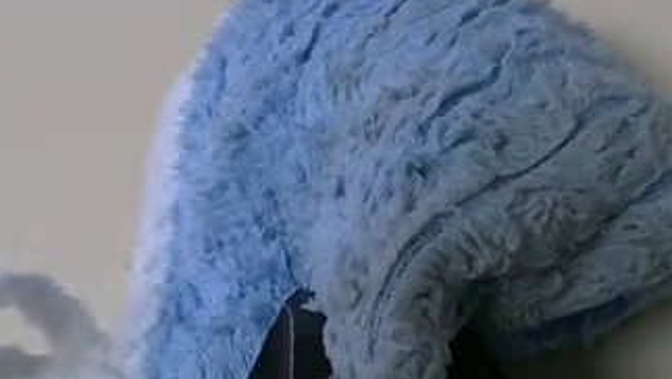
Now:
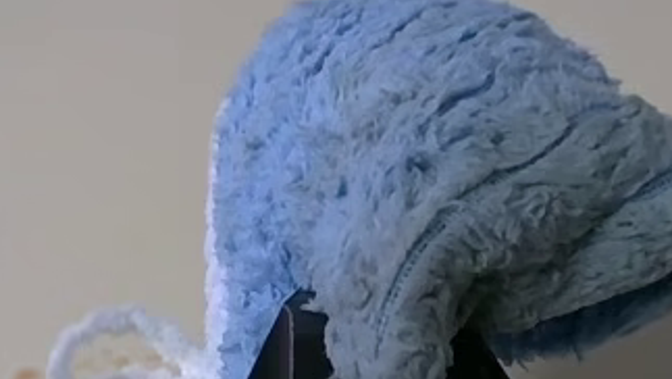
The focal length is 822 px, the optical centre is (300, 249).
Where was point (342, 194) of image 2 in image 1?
moved
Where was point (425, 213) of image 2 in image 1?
moved
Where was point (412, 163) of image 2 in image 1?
moved
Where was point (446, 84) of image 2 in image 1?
moved
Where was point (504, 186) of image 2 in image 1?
moved
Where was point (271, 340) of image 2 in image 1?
on the gripper
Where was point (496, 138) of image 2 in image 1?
moved
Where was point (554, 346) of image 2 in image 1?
on the gripper
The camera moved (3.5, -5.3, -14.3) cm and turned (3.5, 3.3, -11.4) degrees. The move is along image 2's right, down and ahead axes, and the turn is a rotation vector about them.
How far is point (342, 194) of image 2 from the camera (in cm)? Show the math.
Match in image 1: it moved, so can't triangulate
Estimated depth ≈ 11.1 cm
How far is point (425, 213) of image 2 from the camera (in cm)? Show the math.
Match in image 1: it moved, so can't triangulate
Estimated depth ≈ 9.8 cm
